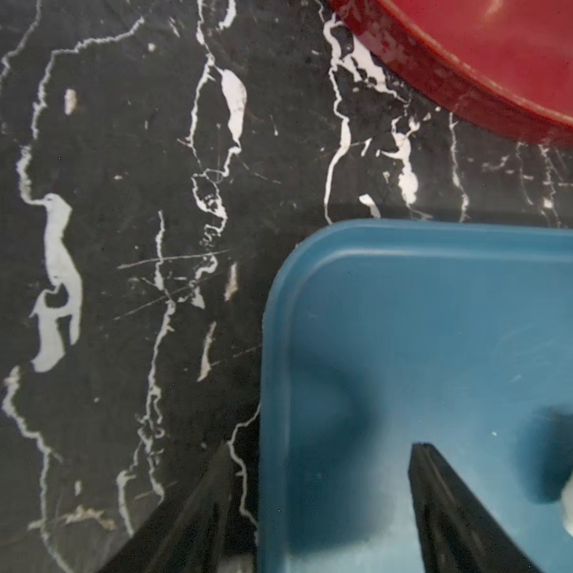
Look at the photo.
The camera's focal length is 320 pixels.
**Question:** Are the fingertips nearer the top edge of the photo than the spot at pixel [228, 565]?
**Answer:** yes

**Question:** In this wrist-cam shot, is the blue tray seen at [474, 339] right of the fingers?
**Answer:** yes

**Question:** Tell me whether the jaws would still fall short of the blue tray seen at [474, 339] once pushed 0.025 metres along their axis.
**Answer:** yes

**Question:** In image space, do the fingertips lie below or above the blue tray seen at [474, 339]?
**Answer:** below

